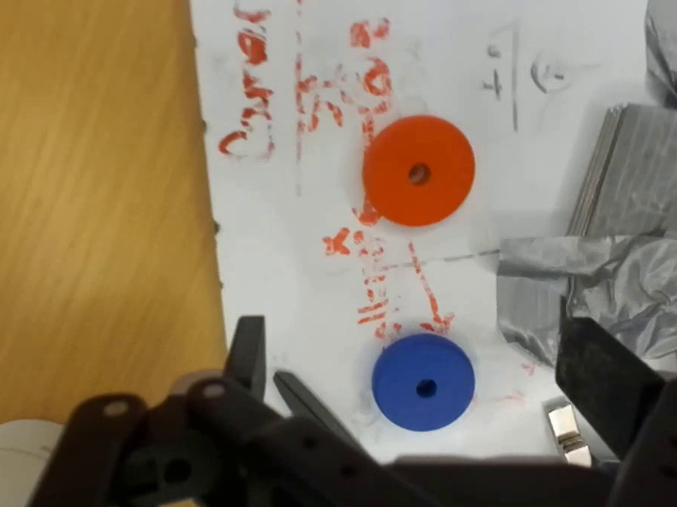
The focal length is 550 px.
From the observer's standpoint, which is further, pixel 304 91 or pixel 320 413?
pixel 320 413

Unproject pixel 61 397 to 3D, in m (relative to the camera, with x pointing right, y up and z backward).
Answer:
(-0.110, -0.057, -0.211)

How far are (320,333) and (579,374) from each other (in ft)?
0.300

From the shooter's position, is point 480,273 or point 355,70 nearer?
point 355,70

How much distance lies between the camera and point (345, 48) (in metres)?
0.184

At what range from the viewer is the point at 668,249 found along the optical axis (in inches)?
7.68

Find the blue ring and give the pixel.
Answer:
(405, 400)

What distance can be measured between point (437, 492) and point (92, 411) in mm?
65

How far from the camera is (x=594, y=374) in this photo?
14.4cm

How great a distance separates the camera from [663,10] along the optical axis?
0.189m

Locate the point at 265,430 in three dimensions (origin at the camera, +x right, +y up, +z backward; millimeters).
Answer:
(-13, -31, -94)

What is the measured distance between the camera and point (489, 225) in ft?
0.664

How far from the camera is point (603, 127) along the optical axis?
0.645ft

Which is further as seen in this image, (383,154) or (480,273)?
(480,273)

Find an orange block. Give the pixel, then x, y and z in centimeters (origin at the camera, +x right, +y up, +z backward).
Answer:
(393, 194), at (1.8, 2.0, -18.6)

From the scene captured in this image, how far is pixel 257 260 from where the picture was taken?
0.653ft

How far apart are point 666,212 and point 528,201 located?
0.145 feet

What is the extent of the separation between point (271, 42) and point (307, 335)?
10.5 cm

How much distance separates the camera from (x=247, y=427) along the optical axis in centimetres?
9.8
